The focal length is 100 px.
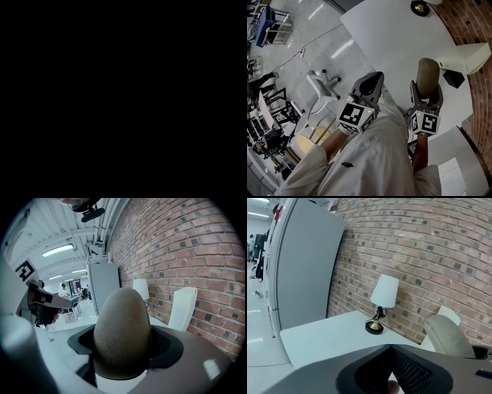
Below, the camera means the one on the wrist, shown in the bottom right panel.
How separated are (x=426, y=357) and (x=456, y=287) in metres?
0.60

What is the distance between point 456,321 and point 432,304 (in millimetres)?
271

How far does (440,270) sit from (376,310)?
56.2 cm

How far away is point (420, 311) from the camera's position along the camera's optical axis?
1.864 feet

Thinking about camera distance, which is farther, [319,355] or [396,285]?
[396,285]

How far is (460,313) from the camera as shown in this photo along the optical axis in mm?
411

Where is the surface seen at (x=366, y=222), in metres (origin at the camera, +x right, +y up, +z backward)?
(-0.064, 0.676, -0.783)

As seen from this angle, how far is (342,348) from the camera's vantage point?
453mm

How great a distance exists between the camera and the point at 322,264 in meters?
0.87

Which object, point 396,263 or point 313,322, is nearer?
point 313,322

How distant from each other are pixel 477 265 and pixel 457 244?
188mm

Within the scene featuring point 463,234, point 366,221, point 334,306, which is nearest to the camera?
point 463,234

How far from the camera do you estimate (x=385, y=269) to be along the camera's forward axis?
2.293 ft

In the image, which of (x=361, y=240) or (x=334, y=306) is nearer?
(x=361, y=240)

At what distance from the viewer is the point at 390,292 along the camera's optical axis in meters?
0.54

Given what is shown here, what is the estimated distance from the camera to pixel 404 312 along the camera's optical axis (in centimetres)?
63.7

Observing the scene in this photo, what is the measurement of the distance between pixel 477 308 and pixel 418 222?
0.71 metres

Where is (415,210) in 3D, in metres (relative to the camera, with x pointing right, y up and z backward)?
(0.300, 0.650, -0.513)

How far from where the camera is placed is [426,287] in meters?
0.53

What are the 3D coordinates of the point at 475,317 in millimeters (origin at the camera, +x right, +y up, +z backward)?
(635, -139, -350)

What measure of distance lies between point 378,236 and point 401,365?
851 mm

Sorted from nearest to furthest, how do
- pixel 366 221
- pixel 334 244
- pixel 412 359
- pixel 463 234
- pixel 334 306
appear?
pixel 412 359 < pixel 463 234 < pixel 366 221 < pixel 334 244 < pixel 334 306

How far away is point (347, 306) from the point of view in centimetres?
98.5
